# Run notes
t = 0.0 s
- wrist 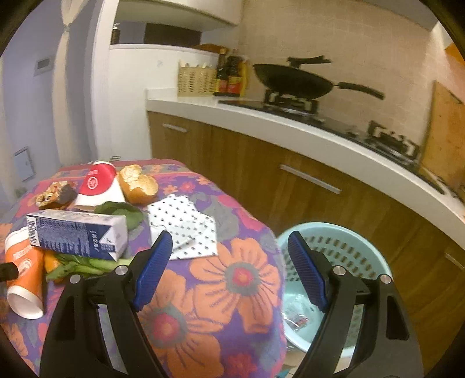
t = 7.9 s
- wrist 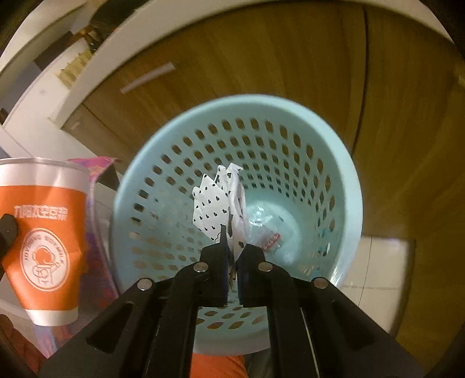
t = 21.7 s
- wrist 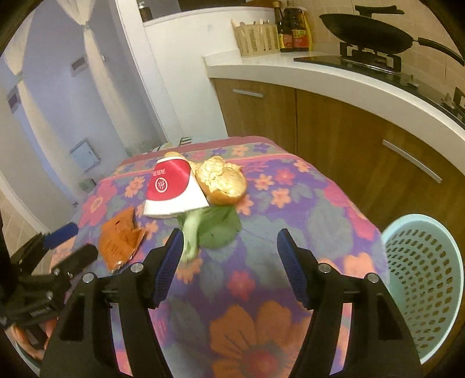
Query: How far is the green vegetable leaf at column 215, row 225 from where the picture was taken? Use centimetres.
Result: 19.9
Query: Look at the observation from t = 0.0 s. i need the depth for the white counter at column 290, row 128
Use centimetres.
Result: 34.0
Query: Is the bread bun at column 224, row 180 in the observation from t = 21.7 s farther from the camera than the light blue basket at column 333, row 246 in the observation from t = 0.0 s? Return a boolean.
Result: false
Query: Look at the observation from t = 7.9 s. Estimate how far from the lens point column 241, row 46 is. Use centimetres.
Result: 15.3
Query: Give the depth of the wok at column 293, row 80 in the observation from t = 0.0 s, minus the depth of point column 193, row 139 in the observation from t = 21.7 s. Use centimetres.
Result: 10.3
